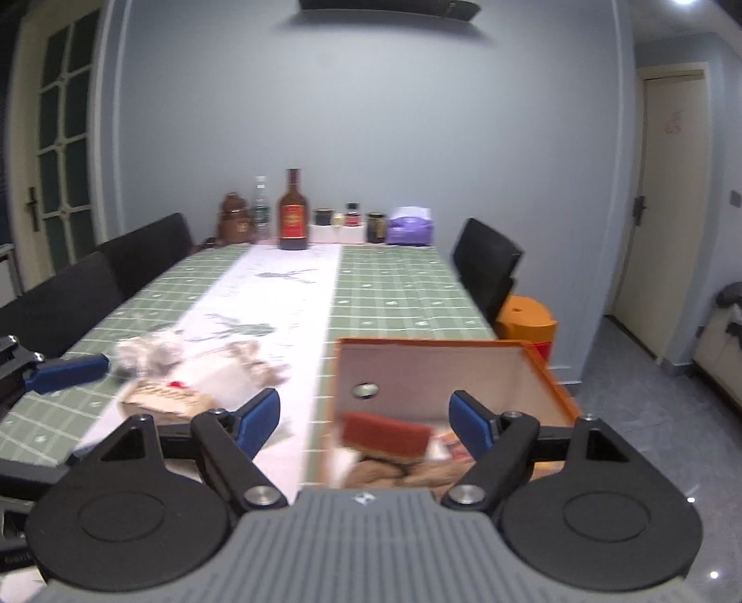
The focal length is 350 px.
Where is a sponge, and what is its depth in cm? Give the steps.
Location: (377, 436)
Edges: (342, 429), (427, 448)
Size in pixels = √((427 - 342)² + (448 - 429)²) = 87 px
Real size ≈ 7.0 cm
Distance from the camera = focal length · real size / size in pixels = 350 · 7.0 / 87 = 28.2 cm
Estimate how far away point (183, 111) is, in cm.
98.7
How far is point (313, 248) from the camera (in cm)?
106.8
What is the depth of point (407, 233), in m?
1.117
